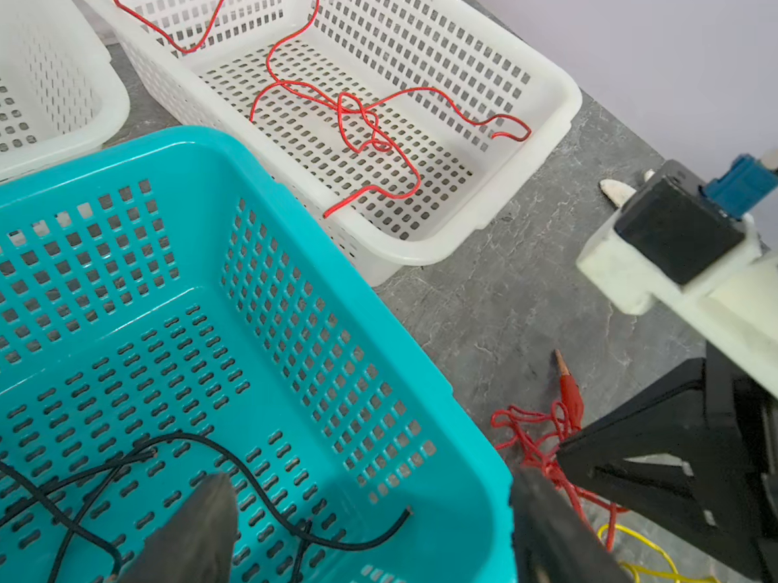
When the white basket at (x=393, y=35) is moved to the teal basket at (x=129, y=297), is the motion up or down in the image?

down

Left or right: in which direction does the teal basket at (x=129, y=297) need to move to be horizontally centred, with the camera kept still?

right

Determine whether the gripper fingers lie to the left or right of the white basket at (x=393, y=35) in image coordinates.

left

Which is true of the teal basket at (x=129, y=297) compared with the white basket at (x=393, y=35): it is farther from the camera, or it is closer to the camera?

closer

